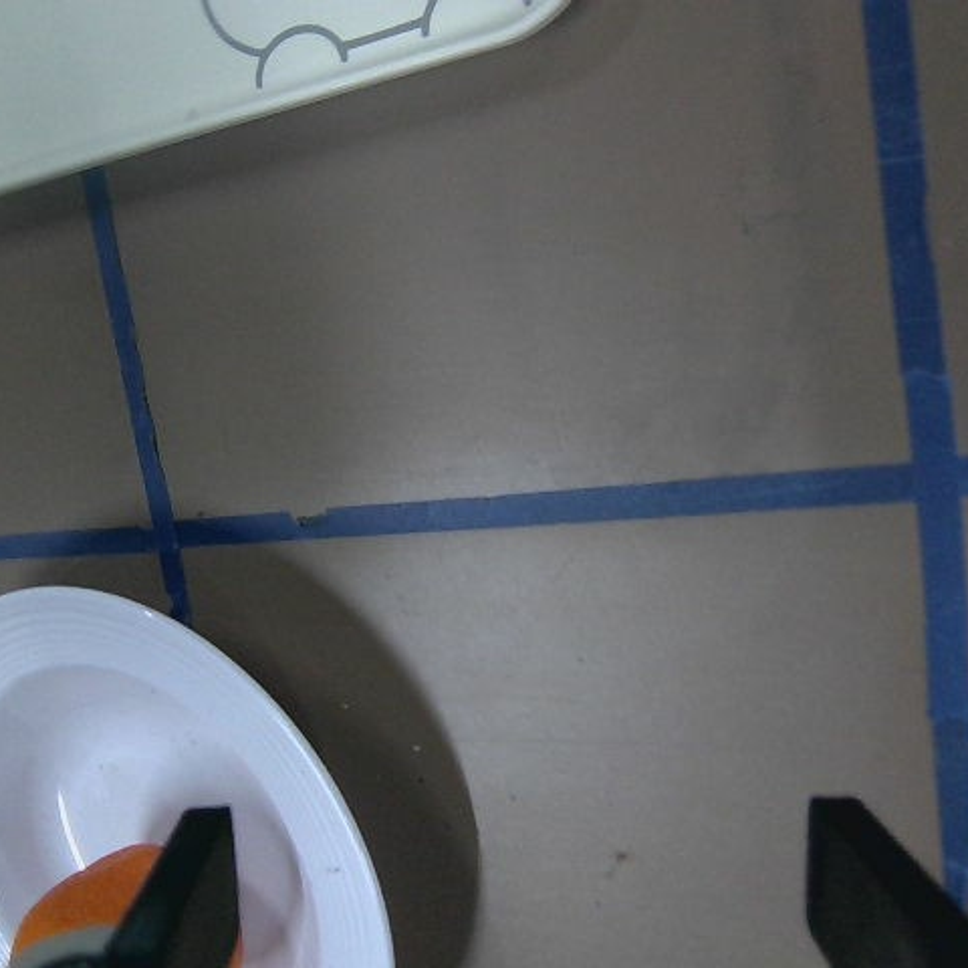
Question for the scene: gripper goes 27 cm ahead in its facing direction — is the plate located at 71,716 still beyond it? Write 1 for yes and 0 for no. 0
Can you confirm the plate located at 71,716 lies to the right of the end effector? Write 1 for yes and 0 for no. 0
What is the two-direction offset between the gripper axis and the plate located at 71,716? left 15.3 cm, then down 5.1 cm
